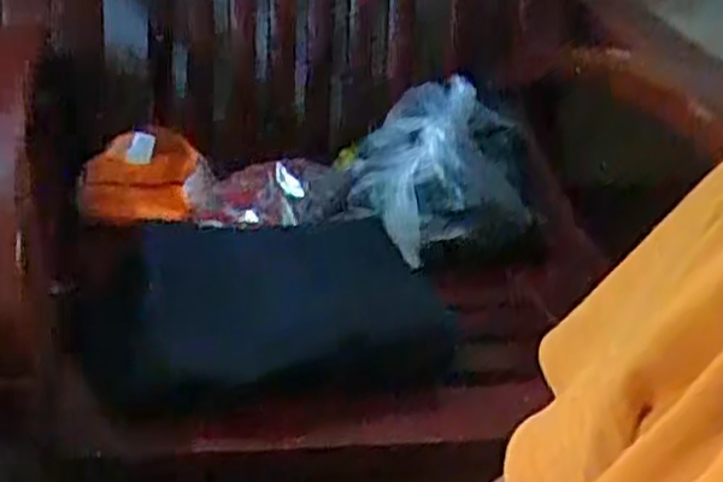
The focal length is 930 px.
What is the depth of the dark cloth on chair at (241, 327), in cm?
88.1
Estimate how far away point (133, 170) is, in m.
1.019
